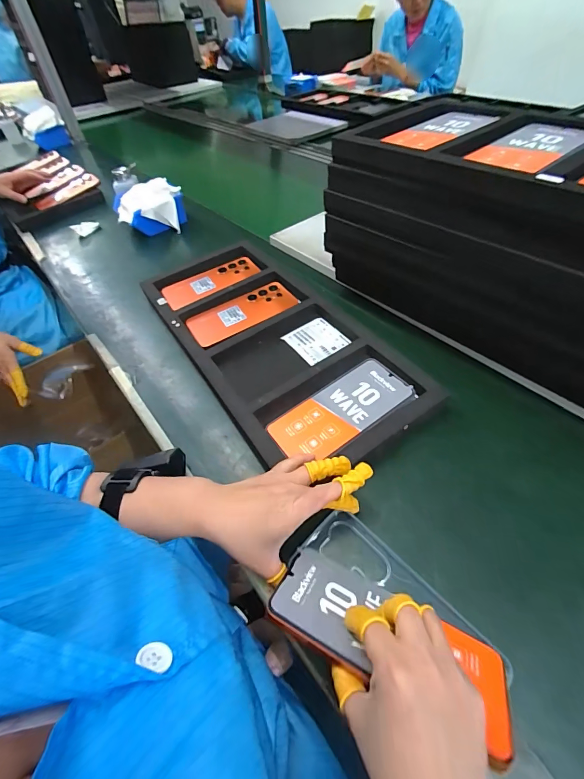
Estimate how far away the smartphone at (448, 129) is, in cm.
46.0
